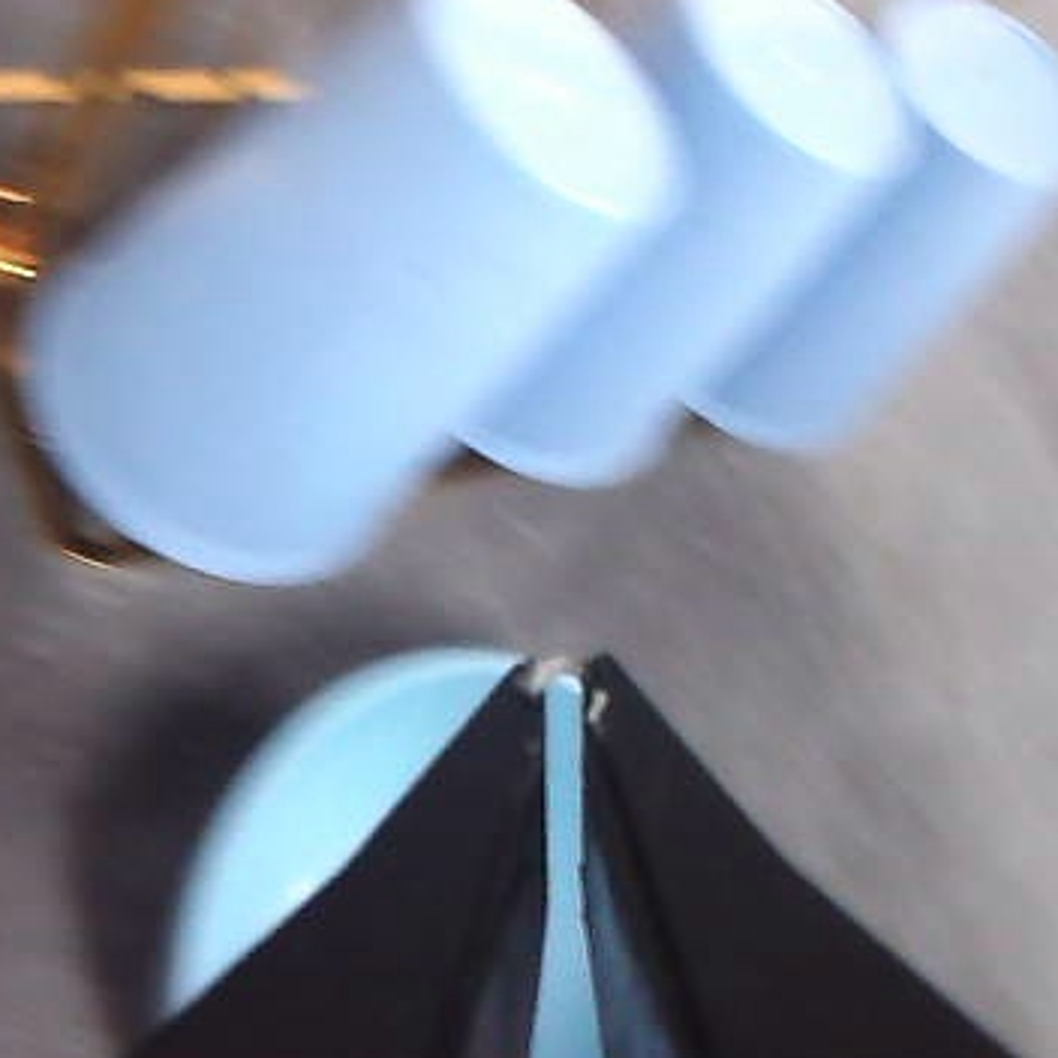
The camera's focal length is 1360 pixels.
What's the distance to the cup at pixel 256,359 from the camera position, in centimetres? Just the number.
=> 23.6
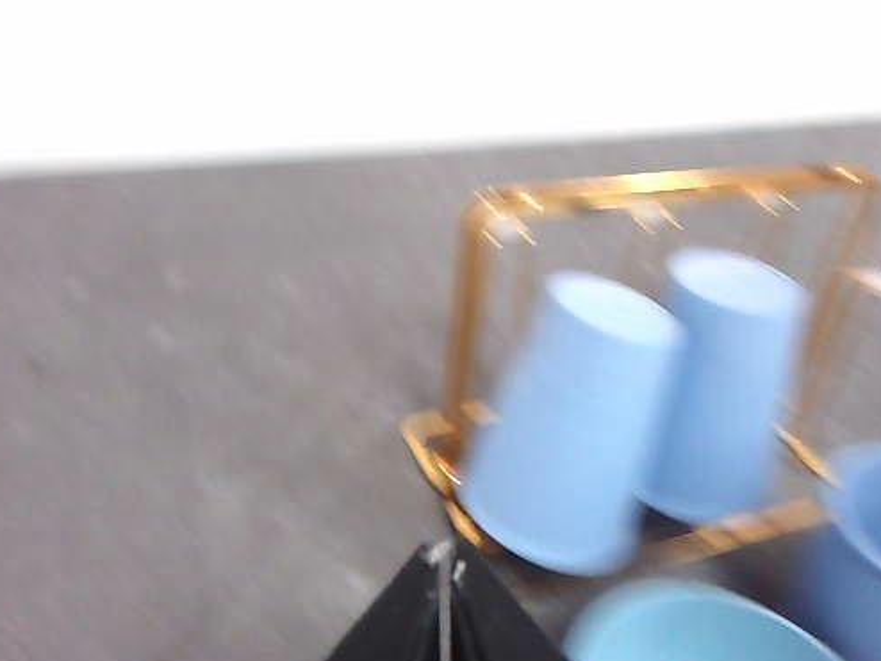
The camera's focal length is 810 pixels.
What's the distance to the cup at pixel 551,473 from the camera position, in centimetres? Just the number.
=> 34.5
